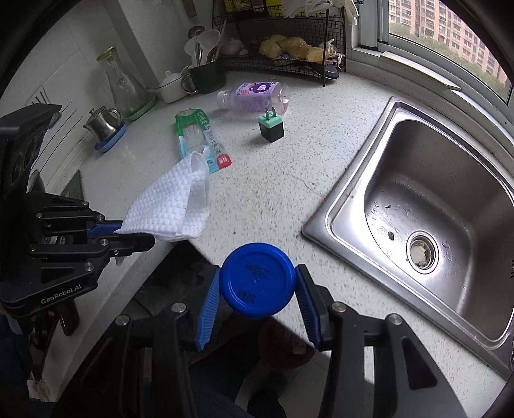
Seen from the wrist camera, is moving the small steel pot @ (104, 124) toward the blue bottle cap @ (258, 279) a move to the right or to the left?
a) right
b) left
a) right
If the fingers spread to 3 cm, is the blue bottle cap @ (258, 279) too wide for them?
a) No
b) Yes
b) Yes
In relation to the small steel pot @ (104, 124), is the utensil cup @ (207, 77) right or left in the image?
a) left
b) right
b) right
To get the blue bottle cap @ (258, 279) to the small steel pot @ (104, 124), which way does it have to go in the frame: down or up?
a) down
b) up
b) up
The small steel pot @ (104, 124) is fixed. To meet it, should the blue bottle cap @ (258, 279) go farther from the camera or closer to the camera? Pick one of those two.
a) closer
b) farther
b) farther
